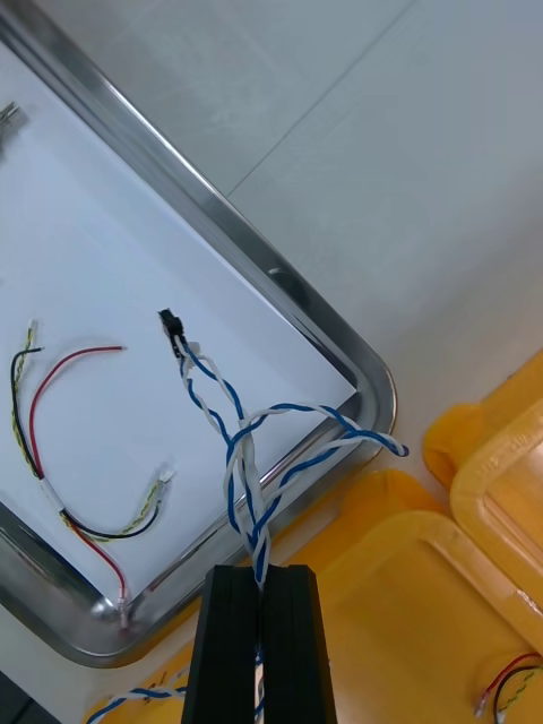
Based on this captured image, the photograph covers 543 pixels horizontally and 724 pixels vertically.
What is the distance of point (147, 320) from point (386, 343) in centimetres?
13.7

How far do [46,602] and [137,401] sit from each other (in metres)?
0.14

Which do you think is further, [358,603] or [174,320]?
[358,603]

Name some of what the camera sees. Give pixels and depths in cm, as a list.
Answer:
- metal tray (296, 282): 21.9 cm

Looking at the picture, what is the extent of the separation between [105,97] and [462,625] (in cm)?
36.4

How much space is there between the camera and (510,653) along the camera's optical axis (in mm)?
285

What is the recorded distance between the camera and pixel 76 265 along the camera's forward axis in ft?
0.82

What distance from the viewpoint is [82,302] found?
0.26 m

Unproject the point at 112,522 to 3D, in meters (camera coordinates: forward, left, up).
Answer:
(0.279, 0.094, -0.101)

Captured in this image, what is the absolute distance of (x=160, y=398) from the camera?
0.26 meters

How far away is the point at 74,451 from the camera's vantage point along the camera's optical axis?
0.27 meters

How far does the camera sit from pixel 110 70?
0.23 meters

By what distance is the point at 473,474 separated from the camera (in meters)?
0.20

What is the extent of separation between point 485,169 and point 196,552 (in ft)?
0.91

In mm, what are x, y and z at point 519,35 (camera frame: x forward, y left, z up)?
(224, -131, 165)

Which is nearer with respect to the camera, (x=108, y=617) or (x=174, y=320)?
(x=174, y=320)

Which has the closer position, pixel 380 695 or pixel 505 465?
pixel 505 465

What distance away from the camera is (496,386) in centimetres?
25.7
